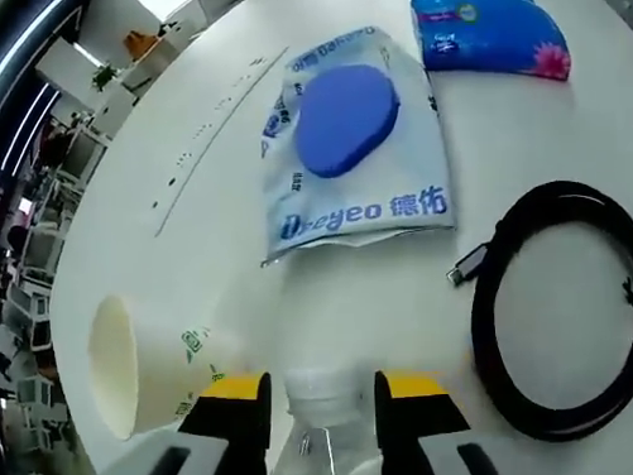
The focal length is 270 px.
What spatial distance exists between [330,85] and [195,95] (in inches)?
13.39

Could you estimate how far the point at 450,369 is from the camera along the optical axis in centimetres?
10.7

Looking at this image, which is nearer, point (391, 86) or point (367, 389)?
point (367, 389)

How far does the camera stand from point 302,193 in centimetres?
16.2

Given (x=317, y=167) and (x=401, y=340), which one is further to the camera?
(x=317, y=167)

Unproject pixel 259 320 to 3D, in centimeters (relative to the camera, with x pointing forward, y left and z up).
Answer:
(16.6, 3.7, -5.3)

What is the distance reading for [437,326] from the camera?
0.387ft

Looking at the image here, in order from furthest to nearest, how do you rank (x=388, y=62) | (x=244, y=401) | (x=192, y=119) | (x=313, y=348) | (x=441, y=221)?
(x=192, y=119) > (x=388, y=62) > (x=313, y=348) > (x=441, y=221) > (x=244, y=401)

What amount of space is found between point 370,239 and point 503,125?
0.410 feet

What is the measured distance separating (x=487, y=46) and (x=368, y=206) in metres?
0.17

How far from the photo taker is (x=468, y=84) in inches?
6.39

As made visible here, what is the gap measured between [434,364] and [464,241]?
65 mm

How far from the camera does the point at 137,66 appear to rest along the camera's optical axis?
2.11 meters

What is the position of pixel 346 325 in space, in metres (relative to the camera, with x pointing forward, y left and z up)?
(0.140, -0.016, -0.047)

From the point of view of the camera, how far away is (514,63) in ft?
0.44

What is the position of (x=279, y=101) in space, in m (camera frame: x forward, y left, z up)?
(0.222, 0.035, 0.124)

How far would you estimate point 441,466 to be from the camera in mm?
42

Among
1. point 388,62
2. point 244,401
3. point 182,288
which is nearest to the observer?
point 244,401

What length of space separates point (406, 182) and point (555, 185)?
0.09 meters

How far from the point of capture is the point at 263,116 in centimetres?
25.3

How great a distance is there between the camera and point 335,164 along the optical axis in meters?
0.16

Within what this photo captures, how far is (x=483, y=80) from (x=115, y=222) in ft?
1.74

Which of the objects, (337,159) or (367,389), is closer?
(367,389)
